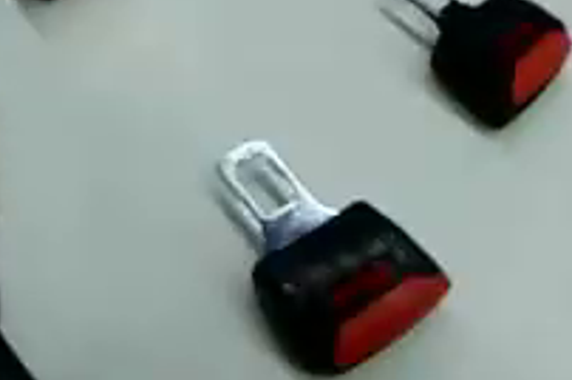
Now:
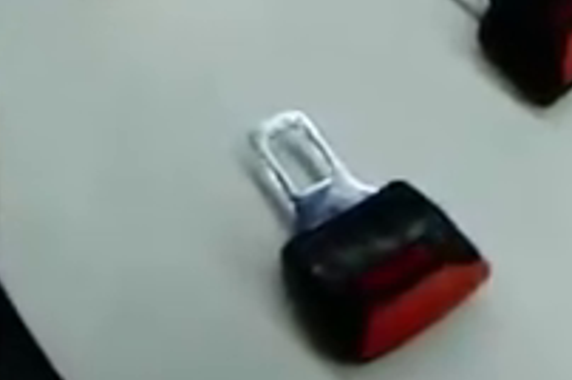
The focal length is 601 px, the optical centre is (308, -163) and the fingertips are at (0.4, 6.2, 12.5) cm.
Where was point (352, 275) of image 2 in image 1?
[319, 291]
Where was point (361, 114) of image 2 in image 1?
[320, 141]
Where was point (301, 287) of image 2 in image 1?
[272, 304]
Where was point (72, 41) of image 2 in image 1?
[44, 79]
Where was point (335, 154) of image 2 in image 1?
[297, 180]
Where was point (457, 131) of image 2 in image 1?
[413, 156]
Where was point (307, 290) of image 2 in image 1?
[278, 307]
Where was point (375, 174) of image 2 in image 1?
[336, 197]
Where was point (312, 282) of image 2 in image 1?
[283, 299]
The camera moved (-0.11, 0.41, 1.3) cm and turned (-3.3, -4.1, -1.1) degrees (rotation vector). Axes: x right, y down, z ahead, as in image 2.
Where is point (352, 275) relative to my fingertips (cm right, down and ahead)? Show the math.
Match in image 1: (319, 291)
Lens distortion: too large to triangulate
Depth: about 13.1 cm
Right of the camera: about 1.2 cm
Down from the camera: about 11.9 cm
From the fingertips = (right, down, depth) - fingertips = (1.2, 11.9, 13.1) - (0.4, 6.2, 12.5) = (0.8, 5.7, 0.6) cm
Is that point where the fingertips would close? no
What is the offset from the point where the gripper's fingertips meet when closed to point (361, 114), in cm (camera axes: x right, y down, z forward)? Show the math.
Match in image 1: (320, 141)
Lens distortion: too large to triangulate
Depth: about 20.4 cm
Right of the camera: about 1.9 cm
Down from the camera: about 10.2 cm
From the fingertips = (right, down, depth) - fingertips = (1.9, 10.2, 20.4) - (0.4, 6.2, 12.5) = (1.5, 4.0, 7.9) cm
Is that point where the fingertips would close? no
